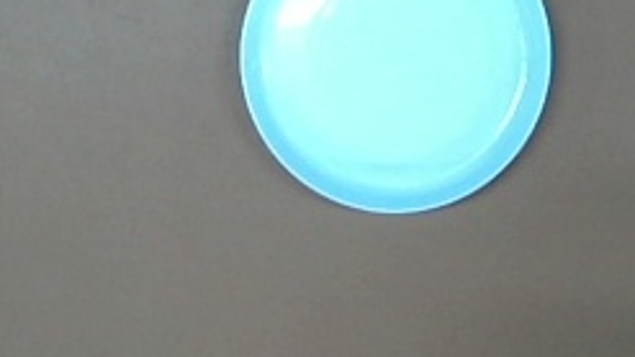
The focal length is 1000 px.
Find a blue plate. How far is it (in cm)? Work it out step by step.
Position in the image: (397, 47)
Endpoints: (242, 56), (551, 56)
Size in the image = 551 - 242 = 309 px
True size ~ 18.5 cm
Distance = focal length * true size / size in the image = 1000 * 18.5 / 309 = 59.9 cm
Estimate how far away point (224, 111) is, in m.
0.622
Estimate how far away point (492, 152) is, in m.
0.607
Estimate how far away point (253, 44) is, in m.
0.601
